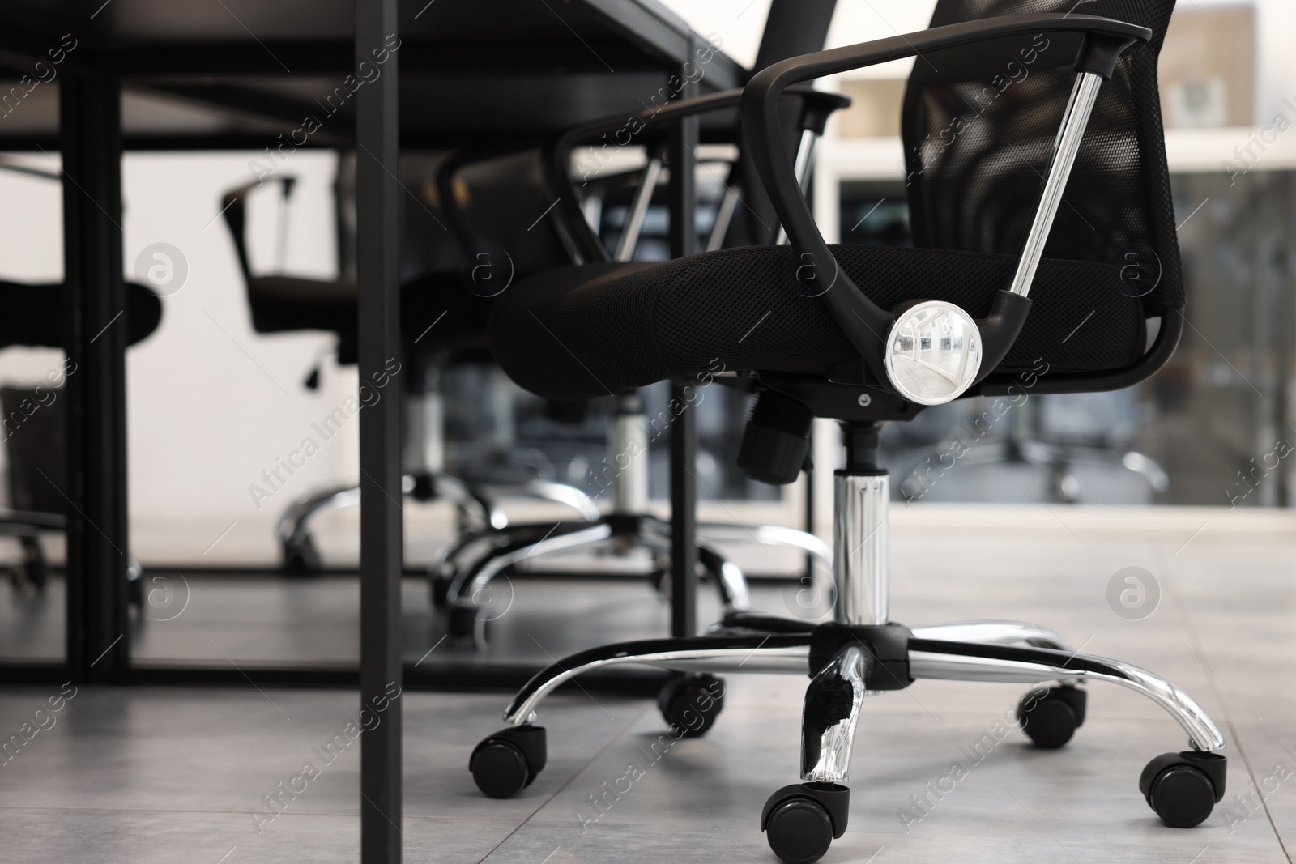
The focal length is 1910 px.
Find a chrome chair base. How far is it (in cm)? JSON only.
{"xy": [859, 682], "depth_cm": 149.4}
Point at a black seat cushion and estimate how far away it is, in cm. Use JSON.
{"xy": [779, 323], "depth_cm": 141.1}
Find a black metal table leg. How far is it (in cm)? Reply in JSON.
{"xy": [92, 371], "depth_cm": 199.3}
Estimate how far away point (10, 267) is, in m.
2.002
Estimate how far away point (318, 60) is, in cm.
189.5
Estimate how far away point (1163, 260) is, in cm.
154.5
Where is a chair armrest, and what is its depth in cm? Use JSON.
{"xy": [857, 57], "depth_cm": 137.8}
